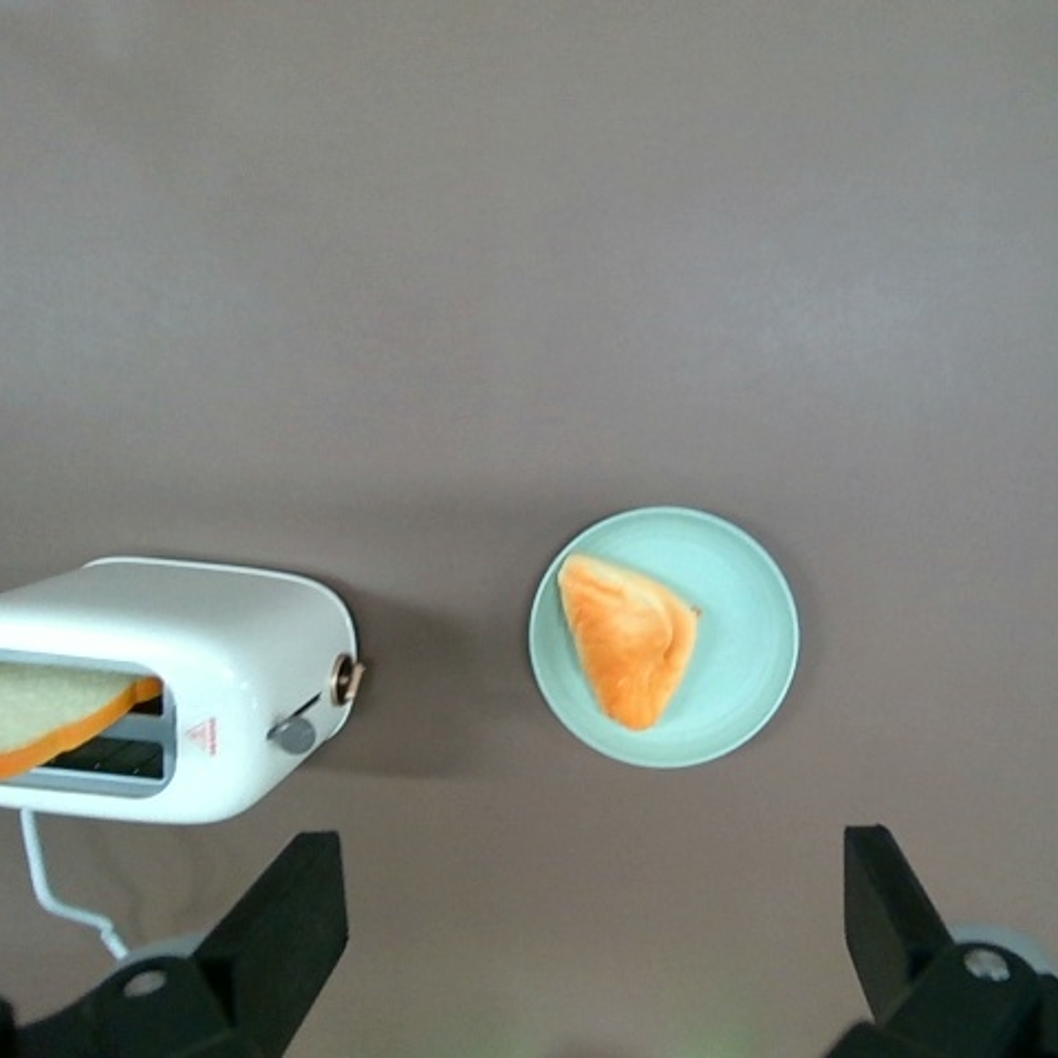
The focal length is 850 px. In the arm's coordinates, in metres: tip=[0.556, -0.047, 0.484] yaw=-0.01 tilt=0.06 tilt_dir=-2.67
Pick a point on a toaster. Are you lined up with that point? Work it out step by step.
Toaster: at (252, 649)
Going straight down, the gripper lands at: (680, 499)
Error right in the picture ≈ -0.265 m
Error up in the picture ≈ -0.074 m
Picture right, in the arm's axes = (cos(yaw), sin(yaw)) = (cos(-0.01), sin(-0.01)) = (1.000, -0.010)
Picture up, in the arm's axes = (-sin(yaw), cos(yaw)) = (0.010, 1.000)
Move = error right * picture right + error up * picture up = -0.265 * (1.000, -0.010) + (-0.074) * (0.010, 1.000) = (-0.266, -0.071) m
New position = tip + move = (0.556, -0.047) + (-0.266, -0.071) = (0.290, -0.118) m
Length of the move = sqrt((-0.266)^2 + (-0.071)^2) = 0.275 m
Lined up (within 0.02 m)? 0.275 >= 0.02, so no
